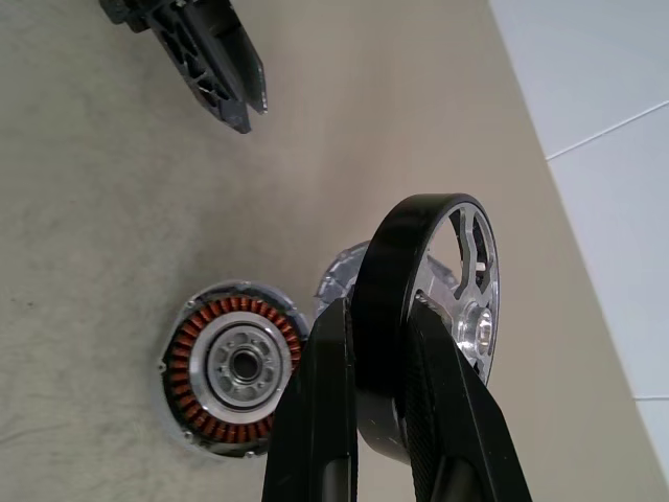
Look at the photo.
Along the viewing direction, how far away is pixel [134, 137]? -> About 234 mm.
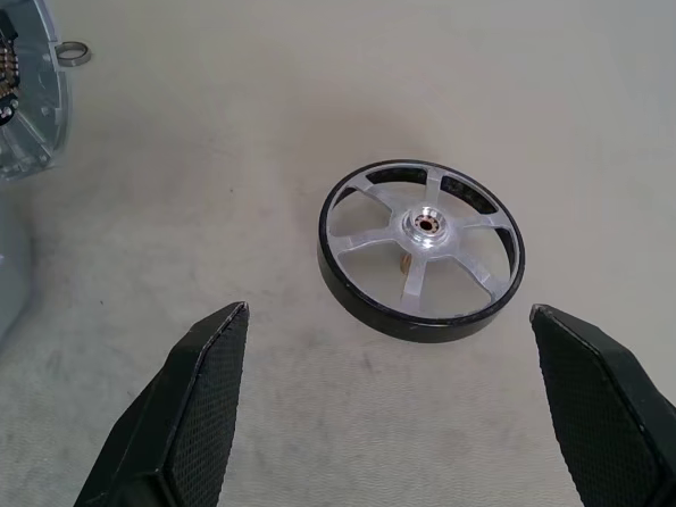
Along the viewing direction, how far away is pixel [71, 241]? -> About 193 mm.
